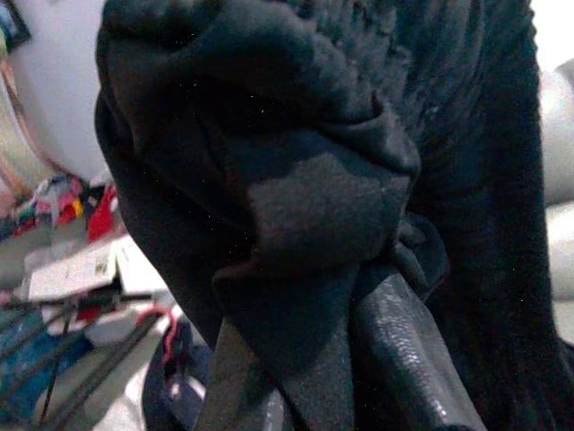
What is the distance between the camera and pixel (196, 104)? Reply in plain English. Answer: I'd say 6.2 cm.
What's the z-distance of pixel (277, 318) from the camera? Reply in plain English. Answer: Maybe 5.8 cm.
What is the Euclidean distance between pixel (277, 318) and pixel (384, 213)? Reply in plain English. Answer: Close to 2.5 cm.
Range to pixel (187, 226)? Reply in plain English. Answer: 7.6 cm.
